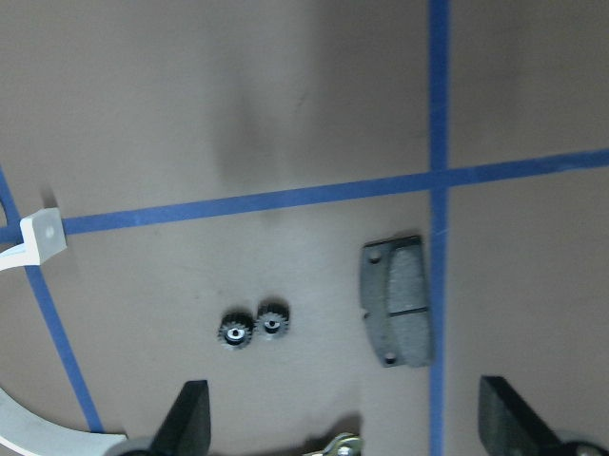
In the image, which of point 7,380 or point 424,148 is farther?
point 7,380

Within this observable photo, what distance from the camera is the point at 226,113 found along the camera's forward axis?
23.1 cm

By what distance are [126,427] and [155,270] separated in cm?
13.3

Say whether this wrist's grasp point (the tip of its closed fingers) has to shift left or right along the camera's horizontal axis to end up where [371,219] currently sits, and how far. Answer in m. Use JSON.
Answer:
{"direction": "right", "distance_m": 0.025}

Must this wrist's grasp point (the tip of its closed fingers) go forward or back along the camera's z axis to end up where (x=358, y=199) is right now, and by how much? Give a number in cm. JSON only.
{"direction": "forward", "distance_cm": 8.9}

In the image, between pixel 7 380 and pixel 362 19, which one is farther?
pixel 7 380

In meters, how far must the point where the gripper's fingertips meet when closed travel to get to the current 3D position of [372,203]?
0.118

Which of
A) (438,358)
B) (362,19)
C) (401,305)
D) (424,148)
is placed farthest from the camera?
(438,358)

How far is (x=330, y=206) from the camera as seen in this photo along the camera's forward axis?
25.1 cm

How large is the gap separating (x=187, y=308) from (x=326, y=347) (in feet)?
0.305

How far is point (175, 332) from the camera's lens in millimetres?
284

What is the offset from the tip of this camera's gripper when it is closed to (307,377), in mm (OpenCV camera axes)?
(-12, 43, 139)

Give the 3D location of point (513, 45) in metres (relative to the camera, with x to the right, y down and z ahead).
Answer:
(0.102, -0.092, 0.218)

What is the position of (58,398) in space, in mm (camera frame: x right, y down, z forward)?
(-173, 118, 306)

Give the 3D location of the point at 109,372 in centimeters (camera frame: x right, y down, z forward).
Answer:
(-13.3, 9.7, 29.7)

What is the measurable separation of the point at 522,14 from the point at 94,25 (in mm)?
208

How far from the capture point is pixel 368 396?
1.003ft

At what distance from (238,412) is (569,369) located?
0.749 ft

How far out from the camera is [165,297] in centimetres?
27.4

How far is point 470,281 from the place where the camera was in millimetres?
270

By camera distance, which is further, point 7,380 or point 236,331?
point 7,380

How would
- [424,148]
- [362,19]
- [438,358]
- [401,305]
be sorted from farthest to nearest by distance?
1. [438,358]
2. [401,305]
3. [424,148]
4. [362,19]

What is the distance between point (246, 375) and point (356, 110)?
18.7 cm

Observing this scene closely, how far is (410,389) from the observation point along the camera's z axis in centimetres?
30.4

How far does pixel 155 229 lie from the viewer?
0.840ft

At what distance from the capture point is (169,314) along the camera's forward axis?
10.98 inches

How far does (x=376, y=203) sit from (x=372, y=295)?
0.193 feet
